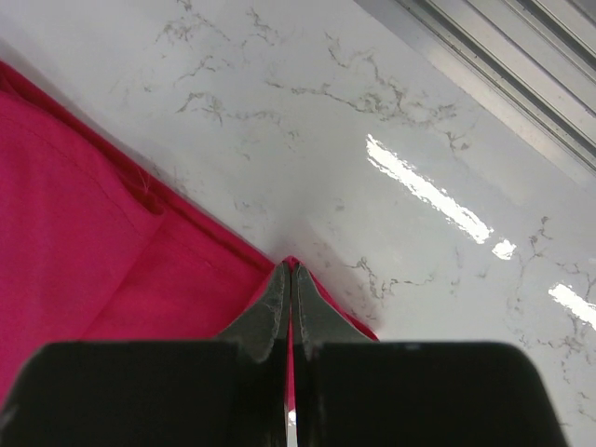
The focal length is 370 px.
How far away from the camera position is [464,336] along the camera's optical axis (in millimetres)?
188

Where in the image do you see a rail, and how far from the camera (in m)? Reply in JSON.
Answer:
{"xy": [503, 65], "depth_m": 0.150}

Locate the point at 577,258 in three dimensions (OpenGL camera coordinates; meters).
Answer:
(0.133, -0.016, -0.170)

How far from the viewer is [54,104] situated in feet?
0.543

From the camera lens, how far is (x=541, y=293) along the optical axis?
0.580 feet

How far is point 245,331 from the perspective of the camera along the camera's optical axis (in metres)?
0.082

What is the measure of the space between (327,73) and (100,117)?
0.348 ft

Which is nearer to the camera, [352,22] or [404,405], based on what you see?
[404,405]

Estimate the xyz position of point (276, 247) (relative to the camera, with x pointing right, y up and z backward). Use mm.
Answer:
(-10, -11, -180)

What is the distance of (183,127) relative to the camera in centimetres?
16.6

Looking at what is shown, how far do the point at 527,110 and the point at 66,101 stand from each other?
0.206 meters

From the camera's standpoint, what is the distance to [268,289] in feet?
0.381

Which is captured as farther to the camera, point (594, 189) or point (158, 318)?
point (158, 318)

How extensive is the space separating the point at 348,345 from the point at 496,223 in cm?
16.1

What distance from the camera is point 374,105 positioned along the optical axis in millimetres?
156

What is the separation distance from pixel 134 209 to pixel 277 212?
0.066 meters

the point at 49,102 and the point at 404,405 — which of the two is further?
the point at 49,102

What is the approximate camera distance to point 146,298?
7.59 inches
